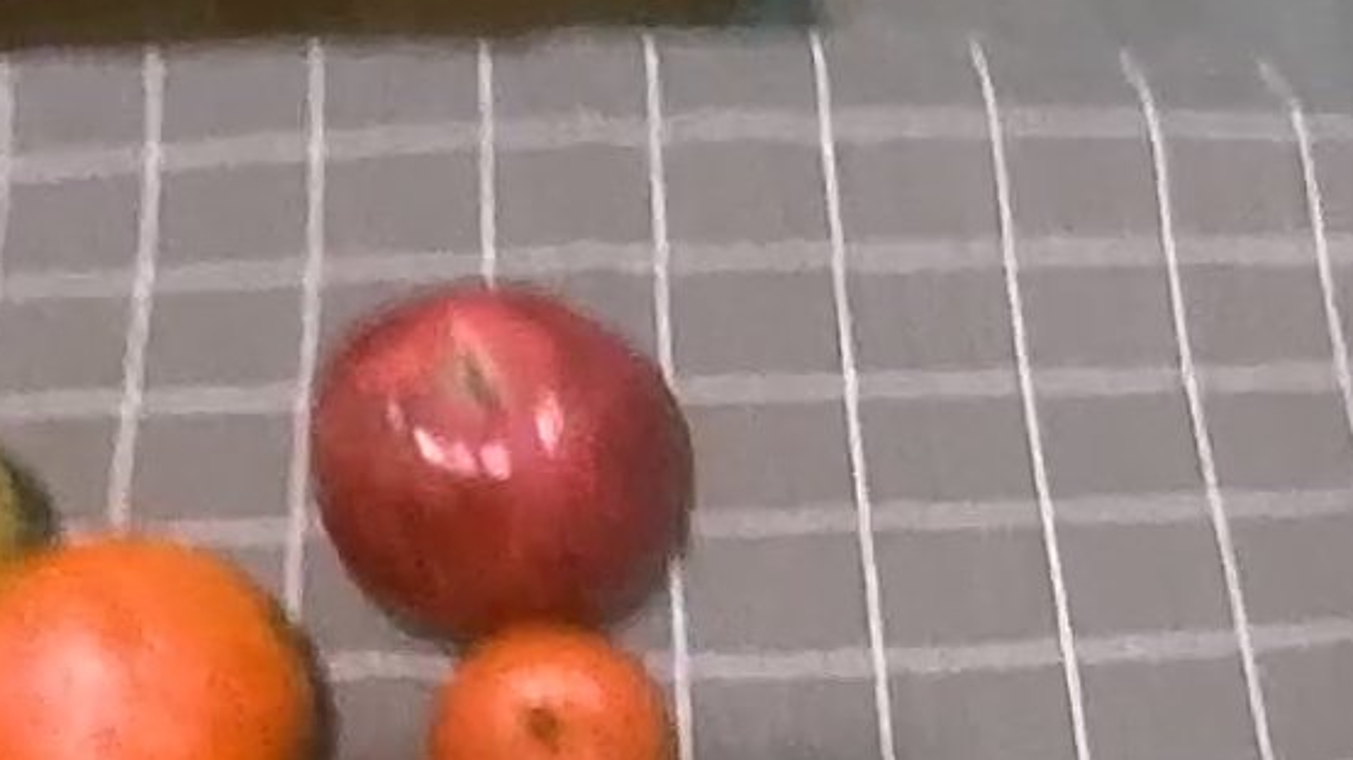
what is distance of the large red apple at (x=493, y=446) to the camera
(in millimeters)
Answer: About 260 millimeters
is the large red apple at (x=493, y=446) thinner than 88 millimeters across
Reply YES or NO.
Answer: YES
